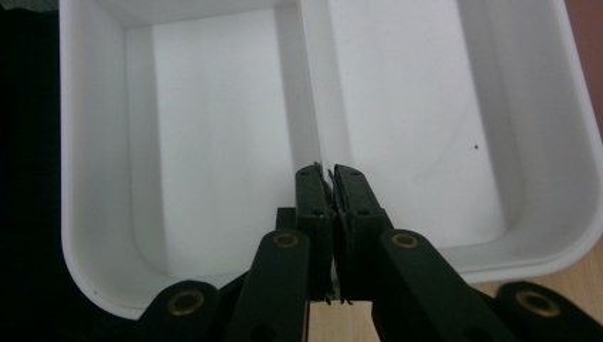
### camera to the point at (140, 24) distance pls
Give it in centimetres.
20.8 cm

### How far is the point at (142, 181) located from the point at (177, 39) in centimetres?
9.9 cm

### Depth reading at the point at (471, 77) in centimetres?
19.3 cm

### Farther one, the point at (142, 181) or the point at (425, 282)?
the point at (142, 181)

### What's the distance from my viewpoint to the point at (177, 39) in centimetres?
20.9 cm

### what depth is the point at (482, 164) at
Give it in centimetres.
18.4 cm

